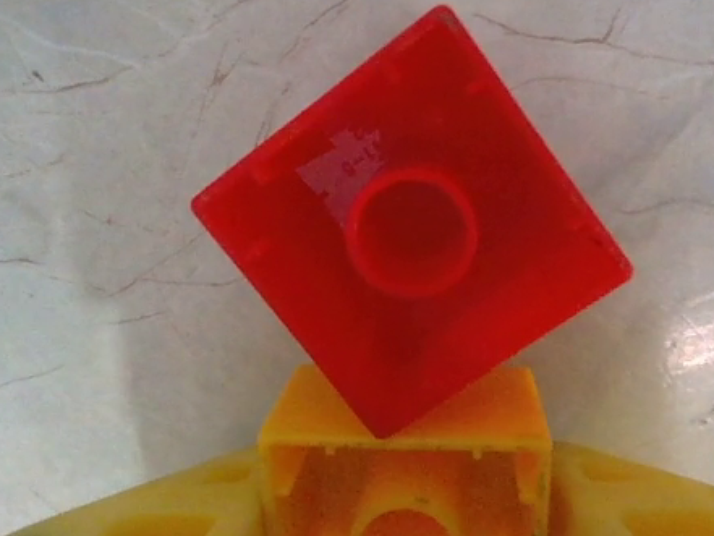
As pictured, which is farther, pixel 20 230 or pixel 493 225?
pixel 20 230

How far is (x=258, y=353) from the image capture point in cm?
9.3

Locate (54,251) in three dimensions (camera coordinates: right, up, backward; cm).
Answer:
(-4.3, 0.2, -9.4)

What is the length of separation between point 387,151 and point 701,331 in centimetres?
5.2

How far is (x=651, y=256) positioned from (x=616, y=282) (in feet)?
0.078

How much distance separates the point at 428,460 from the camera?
3.00 inches

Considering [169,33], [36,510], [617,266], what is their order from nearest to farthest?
1. [617,266]
2. [169,33]
3. [36,510]

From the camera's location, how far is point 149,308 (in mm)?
94

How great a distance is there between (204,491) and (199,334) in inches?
0.95

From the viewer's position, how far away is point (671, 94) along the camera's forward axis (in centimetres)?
7.6

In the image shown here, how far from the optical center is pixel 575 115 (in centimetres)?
7.8

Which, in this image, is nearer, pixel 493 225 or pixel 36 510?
pixel 493 225

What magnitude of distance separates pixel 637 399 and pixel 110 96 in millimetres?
83

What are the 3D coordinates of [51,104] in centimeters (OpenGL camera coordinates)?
(-4.1, 2.2, -8.8)

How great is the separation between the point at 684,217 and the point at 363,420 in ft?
0.160

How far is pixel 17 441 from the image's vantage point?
0.338 ft

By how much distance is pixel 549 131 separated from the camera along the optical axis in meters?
0.079

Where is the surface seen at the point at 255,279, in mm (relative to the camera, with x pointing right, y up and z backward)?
(-10, -1, -66)

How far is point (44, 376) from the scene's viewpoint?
0.099 m

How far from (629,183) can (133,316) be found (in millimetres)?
71

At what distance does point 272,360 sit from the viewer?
0.306ft

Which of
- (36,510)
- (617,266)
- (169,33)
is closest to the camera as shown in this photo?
(617,266)
